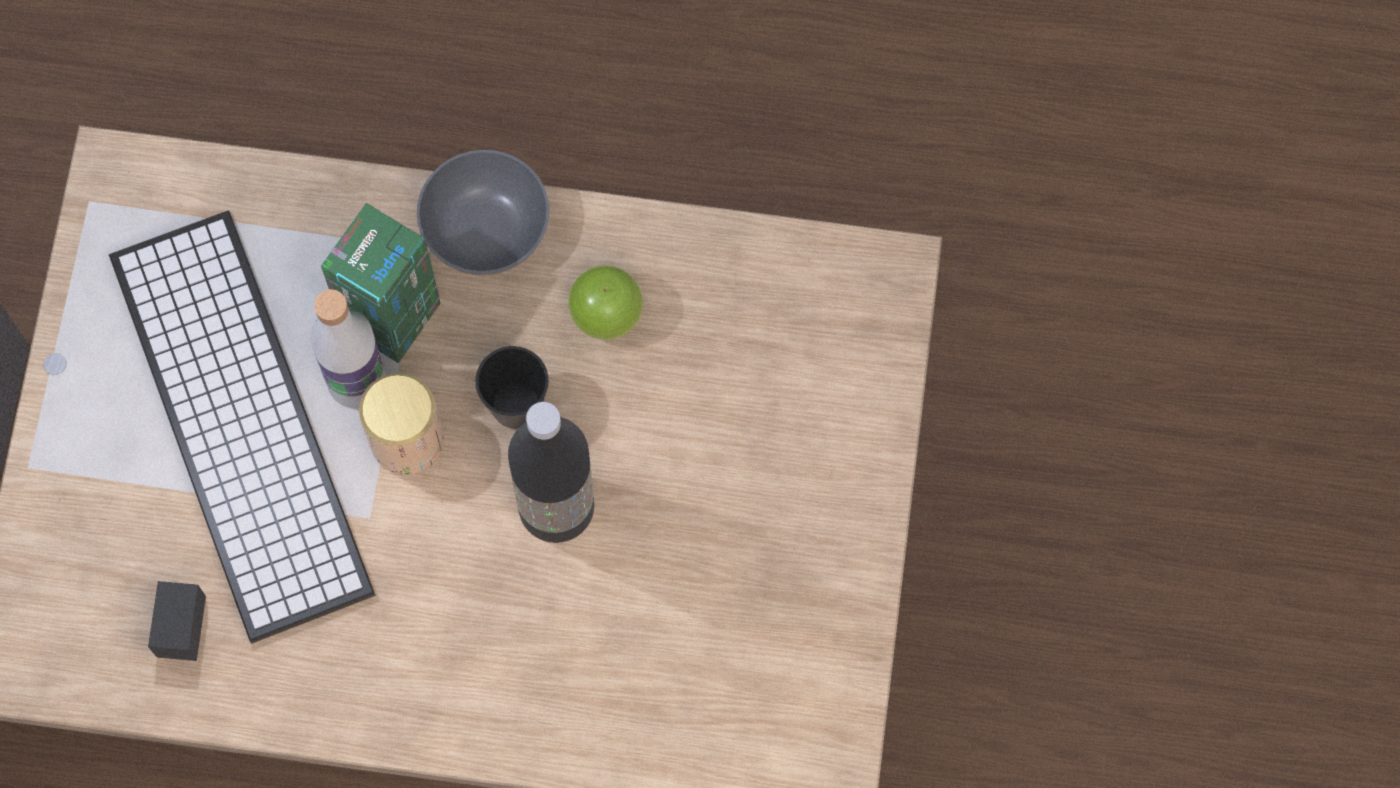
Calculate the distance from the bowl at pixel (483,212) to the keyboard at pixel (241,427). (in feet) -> 1.1 ft
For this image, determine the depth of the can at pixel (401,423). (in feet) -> 8.9 ft
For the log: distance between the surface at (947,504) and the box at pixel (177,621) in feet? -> 4.2 ft
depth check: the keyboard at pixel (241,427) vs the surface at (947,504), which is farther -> the surface at (947,504)
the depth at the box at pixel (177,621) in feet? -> 8.9 ft
